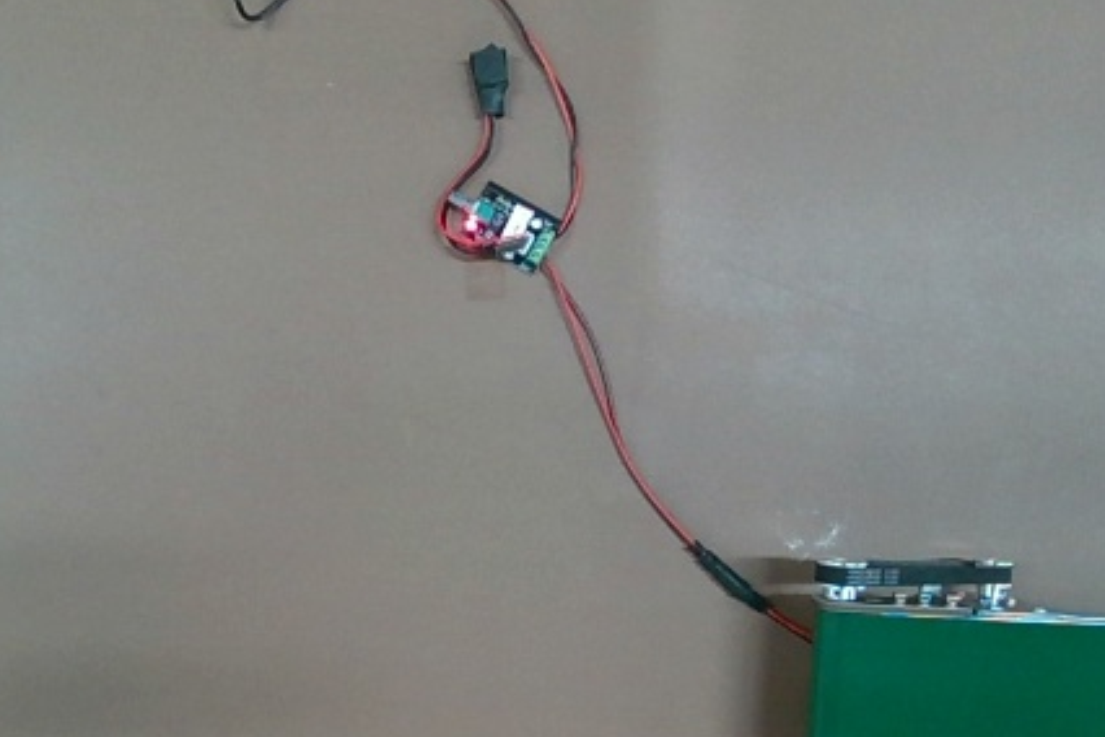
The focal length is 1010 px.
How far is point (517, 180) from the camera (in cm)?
58.4
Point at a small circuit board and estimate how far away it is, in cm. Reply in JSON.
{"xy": [507, 227], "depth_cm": 57.7}
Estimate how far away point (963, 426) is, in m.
0.60
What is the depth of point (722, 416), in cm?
59.7
